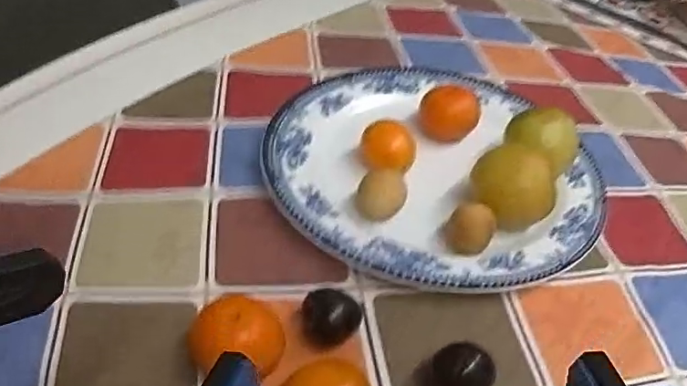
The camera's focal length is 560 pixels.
(1) Looking through the back of a transparency of this image, is the yellow-green fruit at [513, 179] on the right or left of the orange at [239, 323]?
Solution: Left.
(2) In pixel coordinates where y counts downward from the top row, which of the orange at [239, 323] or the yellow-green fruit at [513, 179] has the smaller y value?
Solution: The yellow-green fruit.
(3) Is it wrong to say that the orange at [239, 323] sits left of the yellow-green fruit at [513, 179] from the camera's point of view?
Solution: No.
